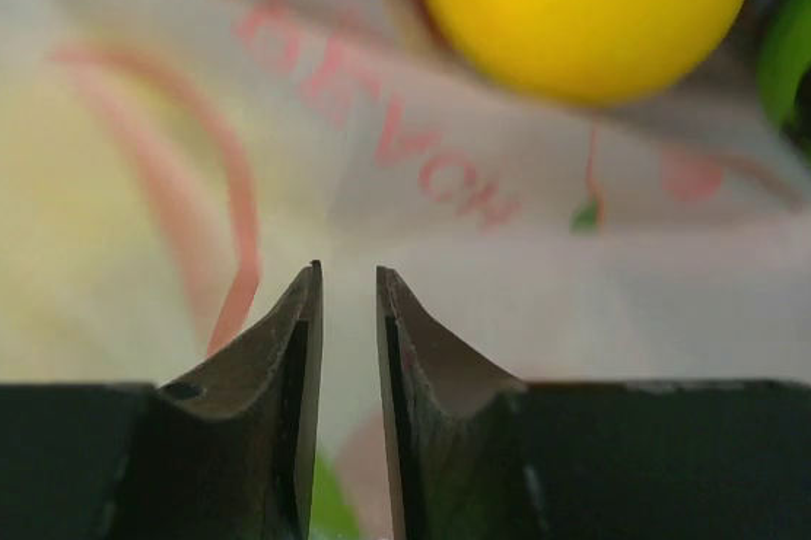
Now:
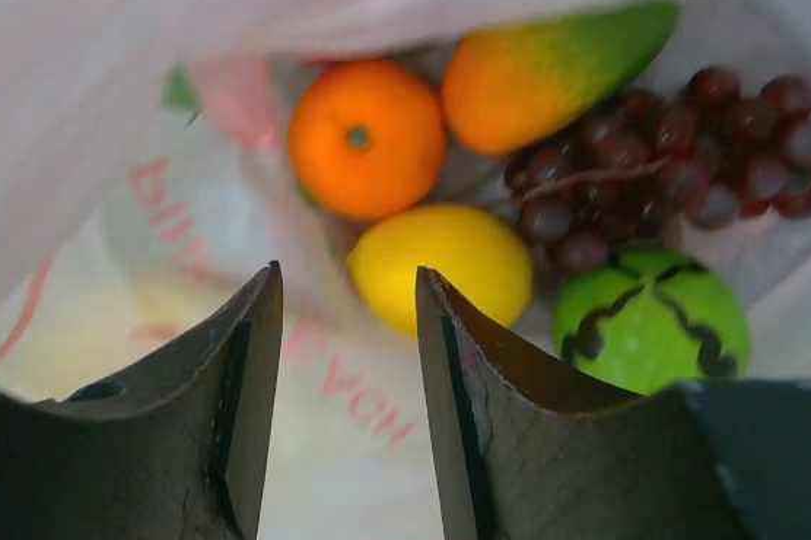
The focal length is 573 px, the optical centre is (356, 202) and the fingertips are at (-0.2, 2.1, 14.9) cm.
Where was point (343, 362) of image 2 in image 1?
[406, 112]
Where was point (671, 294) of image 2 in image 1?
out of view
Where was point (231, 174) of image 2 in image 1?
out of view
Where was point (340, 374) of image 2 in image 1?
[403, 129]
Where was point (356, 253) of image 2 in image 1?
out of view
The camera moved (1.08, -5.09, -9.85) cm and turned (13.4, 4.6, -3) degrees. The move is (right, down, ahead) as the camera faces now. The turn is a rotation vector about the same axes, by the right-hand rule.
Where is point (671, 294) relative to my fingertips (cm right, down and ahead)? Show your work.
Match in image 1: out of view, so can't triangulate
Estimated depth ≈ 23.2 cm
Right of the camera = (x − centre x) × depth ÷ focal length = (671 − 356) × 23.2 ÷ 573 = 12.8 cm
Down from the camera = (y − centre y) × depth ÷ focal length = (294 − 202) × 23.2 ÷ 573 = 3.7 cm
Offset = (right, down, depth) − fingertips = (12.8, 3.7, 23.2) − (-0.2, 2.1, 14.9) = (13.0, 1.6, 8.3) cm
If I closed now, would that point be between the fingertips? no
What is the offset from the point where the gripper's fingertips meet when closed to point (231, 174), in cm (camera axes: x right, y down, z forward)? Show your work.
Match in image 1: out of view, so can't triangulate
Estimated depth ≈ 22.9 cm
Right of the camera = (x − centre x) × depth ÷ focal length = (231 − 356) × 22.9 ÷ 573 = -5.0 cm
Down from the camera = (y − centre y) × depth ÷ focal length = (174 − 202) × 22.9 ÷ 573 = -1.1 cm
Offset = (right, down, depth) − fingertips = (-5.0, -1.1, 22.9) − (-0.2, 2.1, 14.9) = (-4.8, -3.2, 8.0) cm
If I closed now, would that point be between the fingertips? no
